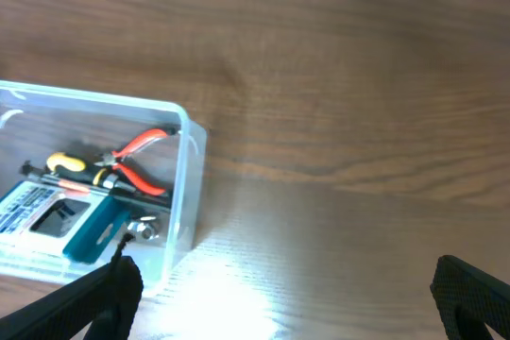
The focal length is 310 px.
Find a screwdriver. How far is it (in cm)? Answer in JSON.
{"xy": [74, 169], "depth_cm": 36.2}
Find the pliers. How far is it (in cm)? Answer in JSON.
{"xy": [113, 157], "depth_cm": 38.3}
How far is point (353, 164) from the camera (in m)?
0.375
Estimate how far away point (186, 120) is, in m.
0.288
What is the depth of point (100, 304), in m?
0.076
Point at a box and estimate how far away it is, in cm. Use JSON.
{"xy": [44, 119], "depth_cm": 40.1}
